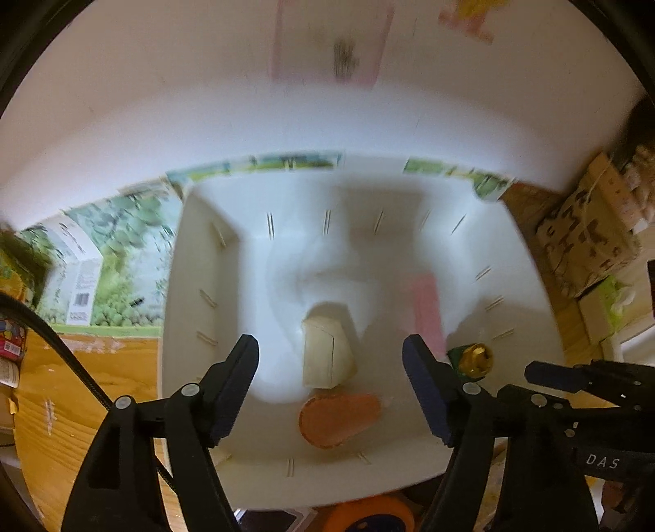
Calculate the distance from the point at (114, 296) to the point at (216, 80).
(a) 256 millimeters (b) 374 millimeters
(a) 256 millimeters
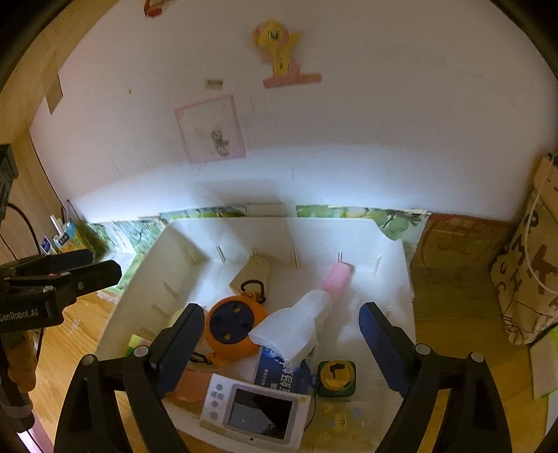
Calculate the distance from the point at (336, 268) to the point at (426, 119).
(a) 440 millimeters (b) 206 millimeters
(b) 206 millimeters
